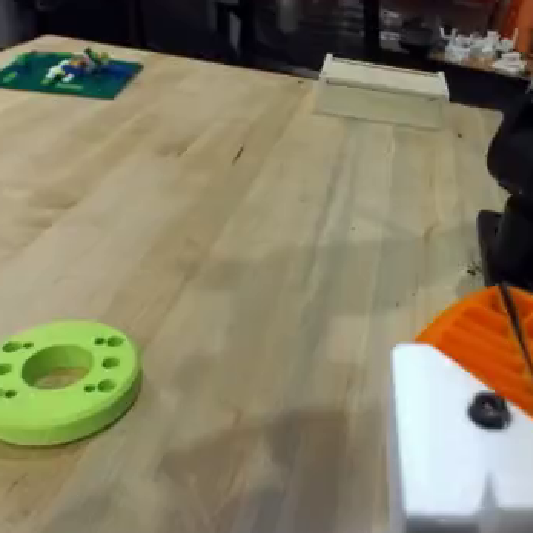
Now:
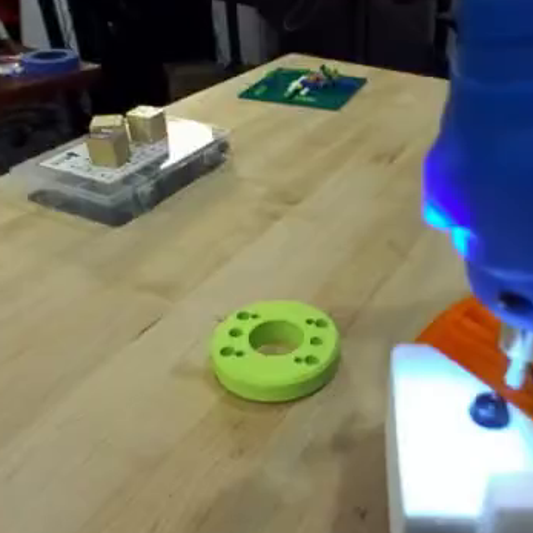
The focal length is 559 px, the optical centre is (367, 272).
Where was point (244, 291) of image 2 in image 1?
[10, 316]
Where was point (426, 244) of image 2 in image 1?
[229, 239]
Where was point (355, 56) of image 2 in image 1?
[128, 39]
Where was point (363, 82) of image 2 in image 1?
[138, 67]
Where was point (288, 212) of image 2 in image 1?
[60, 217]
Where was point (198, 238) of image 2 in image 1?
out of view
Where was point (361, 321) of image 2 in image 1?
[165, 332]
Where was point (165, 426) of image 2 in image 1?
out of view
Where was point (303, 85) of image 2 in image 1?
[65, 71]
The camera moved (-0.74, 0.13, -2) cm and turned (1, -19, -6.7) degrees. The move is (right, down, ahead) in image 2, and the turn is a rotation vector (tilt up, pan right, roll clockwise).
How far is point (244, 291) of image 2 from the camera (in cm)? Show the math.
Match in image 1: (10, 316)
Lens distortion: small
With the camera's turn undone = (10, 316) rotated by (-1, 19, 6.7) degrees = (229, 293)
Parallax in x = 229 - 244 = -15 px
Pixels from centre = 229 - 367 = -138 px
Depth = (focal length · move right - pixels from centre · move ahead) / parallax = (559 · (-0.74) - (-138) · (-2)) / (-15) = (-413.66 - 276) / (-15) = -689.66 / (-15) = 46.0 cm
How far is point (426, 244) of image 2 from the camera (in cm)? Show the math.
Match in image 1: (229, 239)
Lens distortion: small
With the camera's turn undone = (229, 239) rotated by (-1, 19, 6.7) degrees = (421, 245)
Parallax in x = 421 - 426 = -5 px, too small to triangulate
Depth by eye ≈ 53.5 cm
